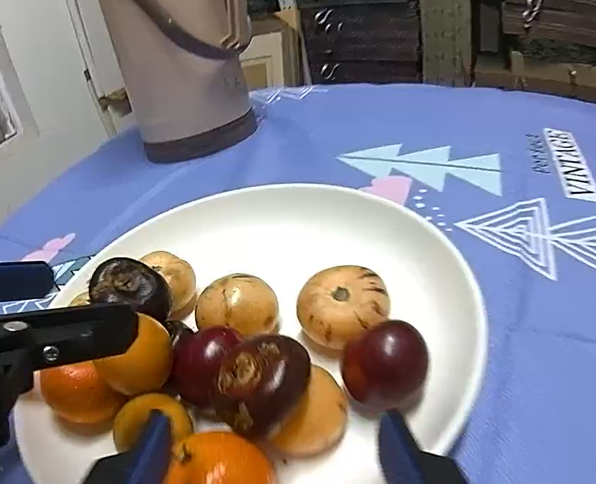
[request] Which is farther out, pixel 56,168 or pixel 110,386?
[reply] Pixel 56,168 lies farther out.
[request] I need the actual distance from pixel 105,288 to pixel 110,386, not the on-screen one.
[reply] Just about 0.052 m.
[request] From this vantage point, how far off is pixel 70,478?
[reply] The camera is 0.158 m from pixel 70,478.
